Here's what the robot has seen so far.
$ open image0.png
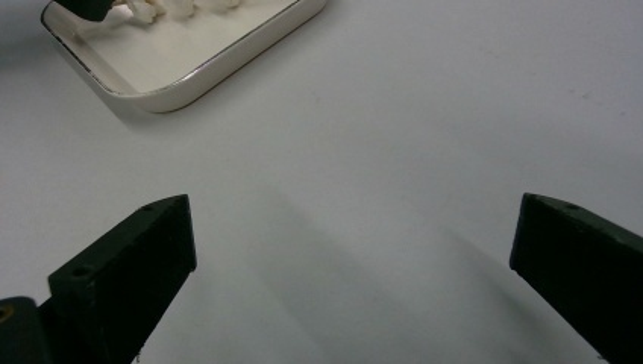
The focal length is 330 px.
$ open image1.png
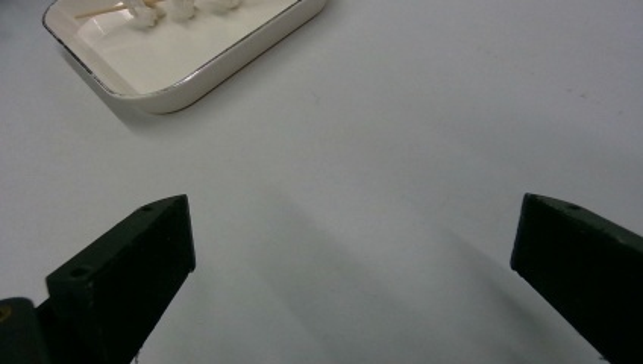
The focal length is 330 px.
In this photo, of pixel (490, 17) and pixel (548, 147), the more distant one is pixel (490, 17).
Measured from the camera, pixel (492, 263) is 11.1 cm away.
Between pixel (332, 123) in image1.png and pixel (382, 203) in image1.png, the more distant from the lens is pixel (332, 123) in image1.png.
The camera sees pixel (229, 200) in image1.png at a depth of 13.8 cm.
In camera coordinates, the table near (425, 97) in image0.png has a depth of 15.3 cm.
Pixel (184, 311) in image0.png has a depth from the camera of 11.4 cm.
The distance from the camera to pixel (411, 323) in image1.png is 10.4 cm.
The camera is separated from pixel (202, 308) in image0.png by 11.4 cm.
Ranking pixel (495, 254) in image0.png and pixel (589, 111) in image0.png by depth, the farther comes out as pixel (589, 111) in image0.png.
